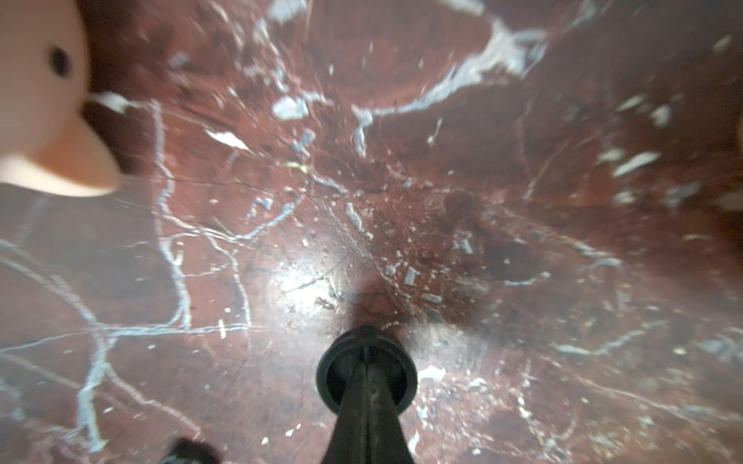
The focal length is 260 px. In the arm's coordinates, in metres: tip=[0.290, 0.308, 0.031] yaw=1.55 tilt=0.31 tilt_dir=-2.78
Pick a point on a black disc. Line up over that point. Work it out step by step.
Black disc: at (323, 373)
Where the gripper would land: (372, 345)
Error right in the image ~ -0.015 m
Error up in the image ~ 0.001 m
Image right, in the arm's axes = (cos(yaw), sin(yaw)) = (cos(1.55), sin(1.55)) = (0.021, 1.000)
Image up, in the arm's axes = (-sin(yaw), cos(yaw)) = (-1.000, 0.021)
Move = error right * image right + error up * image up = -0.015 * (0.021, 1.000) + 0.001 * (-1.000, 0.021) = (-0.001, -0.015) m
New position = tip + move = (0.290, 0.308) + (-0.001, -0.015) = (0.289, 0.293) m
Length of the move = sqrt((-0.001)**2 + (-0.015)**2) = 0.015 m
Lined up before moving (within 0.02 m)? 0.015 < 0.02, so yes
